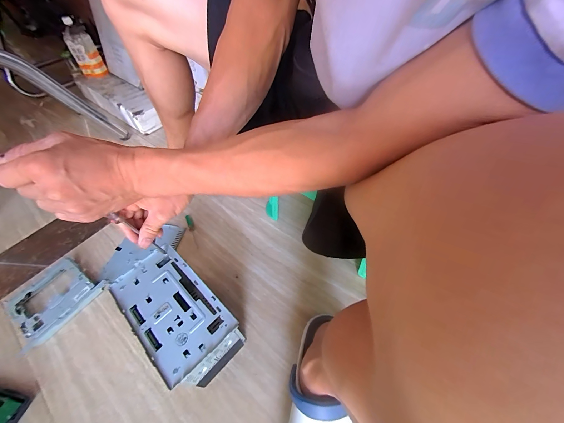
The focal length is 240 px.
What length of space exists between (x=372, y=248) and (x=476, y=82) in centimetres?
10.5

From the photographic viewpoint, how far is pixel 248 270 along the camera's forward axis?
569 millimetres

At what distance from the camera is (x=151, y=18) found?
14.99 inches

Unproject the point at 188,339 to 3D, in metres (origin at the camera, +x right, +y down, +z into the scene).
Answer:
(-0.133, 0.181, 0.342)

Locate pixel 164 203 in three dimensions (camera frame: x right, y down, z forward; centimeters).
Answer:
(-16.9, -1.2, 34.8)

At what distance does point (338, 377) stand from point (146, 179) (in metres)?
0.260

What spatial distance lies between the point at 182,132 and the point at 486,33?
571 millimetres

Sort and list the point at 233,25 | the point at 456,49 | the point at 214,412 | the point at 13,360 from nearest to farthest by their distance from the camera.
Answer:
the point at 456,49 < the point at 233,25 < the point at 214,412 < the point at 13,360

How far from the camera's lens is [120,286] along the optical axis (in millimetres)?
393

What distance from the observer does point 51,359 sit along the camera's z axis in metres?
0.475

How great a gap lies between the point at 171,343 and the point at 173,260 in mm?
131

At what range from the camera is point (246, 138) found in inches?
9.67

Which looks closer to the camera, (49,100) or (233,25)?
(233,25)

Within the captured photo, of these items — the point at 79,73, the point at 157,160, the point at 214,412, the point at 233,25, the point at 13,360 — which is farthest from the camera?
the point at 79,73

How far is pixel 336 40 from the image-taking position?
0.184 meters

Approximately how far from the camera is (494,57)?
11.5 cm

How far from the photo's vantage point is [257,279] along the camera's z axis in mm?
557

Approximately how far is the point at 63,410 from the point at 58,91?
821 millimetres

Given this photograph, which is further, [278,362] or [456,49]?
[278,362]

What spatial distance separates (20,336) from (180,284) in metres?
0.406

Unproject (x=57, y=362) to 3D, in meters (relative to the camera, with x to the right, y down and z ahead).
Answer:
(-0.441, 0.296, 0.474)

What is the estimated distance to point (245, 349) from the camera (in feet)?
1.533

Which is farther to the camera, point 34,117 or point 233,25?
point 34,117
